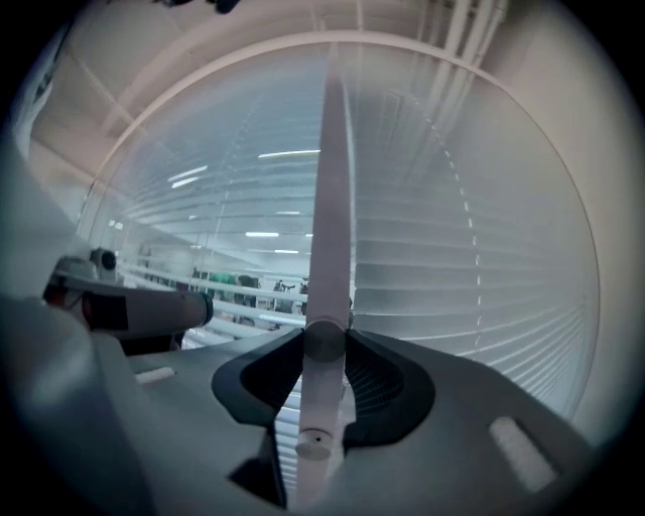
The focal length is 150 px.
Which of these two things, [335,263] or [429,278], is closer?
[335,263]

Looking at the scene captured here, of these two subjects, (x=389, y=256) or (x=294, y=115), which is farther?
(x=294, y=115)

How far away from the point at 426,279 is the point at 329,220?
13.3 cm

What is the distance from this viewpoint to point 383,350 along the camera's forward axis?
2.68 inches

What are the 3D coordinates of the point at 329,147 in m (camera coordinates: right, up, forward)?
(0.005, 0.105, 0.130)

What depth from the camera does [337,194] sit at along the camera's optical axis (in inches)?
4.81

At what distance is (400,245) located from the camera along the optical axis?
0.531ft

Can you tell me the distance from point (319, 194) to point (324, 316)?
0.098 m

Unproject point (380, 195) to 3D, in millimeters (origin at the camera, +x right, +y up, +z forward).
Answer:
(70, 75, 173)

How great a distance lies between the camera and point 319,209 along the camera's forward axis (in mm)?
121

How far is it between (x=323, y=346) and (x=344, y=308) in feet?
0.102

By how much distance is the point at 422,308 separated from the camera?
15.1cm

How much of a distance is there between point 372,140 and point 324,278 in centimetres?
21.7

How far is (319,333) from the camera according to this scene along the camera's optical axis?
100 millimetres

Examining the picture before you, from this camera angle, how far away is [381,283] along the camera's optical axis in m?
0.157

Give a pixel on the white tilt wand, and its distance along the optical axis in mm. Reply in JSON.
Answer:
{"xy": [328, 203], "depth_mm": 122}

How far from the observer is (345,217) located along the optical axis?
4.70 inches

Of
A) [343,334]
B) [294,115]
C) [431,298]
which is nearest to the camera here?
[343,334]
